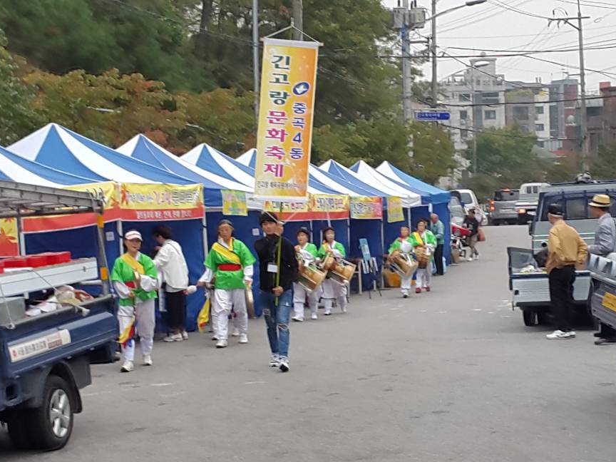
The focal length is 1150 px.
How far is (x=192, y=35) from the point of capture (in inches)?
1797

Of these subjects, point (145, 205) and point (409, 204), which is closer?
point (145, 205)

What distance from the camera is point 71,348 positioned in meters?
9.66

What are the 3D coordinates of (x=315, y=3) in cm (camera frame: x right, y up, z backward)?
(31, 952, -4816)

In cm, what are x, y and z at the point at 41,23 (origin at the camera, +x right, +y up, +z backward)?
(-728, 568, -3144)

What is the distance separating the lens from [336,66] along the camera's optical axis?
49.2 metres

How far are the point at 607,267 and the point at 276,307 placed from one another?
4.38 metres

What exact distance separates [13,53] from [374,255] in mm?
11099

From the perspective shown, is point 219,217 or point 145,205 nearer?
point 145,205

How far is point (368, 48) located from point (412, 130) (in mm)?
4141

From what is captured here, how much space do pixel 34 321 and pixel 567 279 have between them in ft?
29.8

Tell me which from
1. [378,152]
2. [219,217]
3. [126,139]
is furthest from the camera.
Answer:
[378,152]

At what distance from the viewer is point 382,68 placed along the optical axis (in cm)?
5055

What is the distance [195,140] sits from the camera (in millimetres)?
34892

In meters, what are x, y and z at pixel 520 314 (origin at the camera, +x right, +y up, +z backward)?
(3.87, -1.52, -20.93)

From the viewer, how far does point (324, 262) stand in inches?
898

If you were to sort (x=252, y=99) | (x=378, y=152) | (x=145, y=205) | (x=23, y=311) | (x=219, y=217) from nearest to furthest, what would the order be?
(x=23, y=311), (x=145, y=205), (x=219, y=217), (x=252, y=99), (x=378, y=152)

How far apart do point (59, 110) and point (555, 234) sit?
1401 centimetres

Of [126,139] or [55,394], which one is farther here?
[126,139]

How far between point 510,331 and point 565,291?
217 cm

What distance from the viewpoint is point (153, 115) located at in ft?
99.1

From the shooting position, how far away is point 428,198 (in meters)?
34.4

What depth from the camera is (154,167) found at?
19.7m
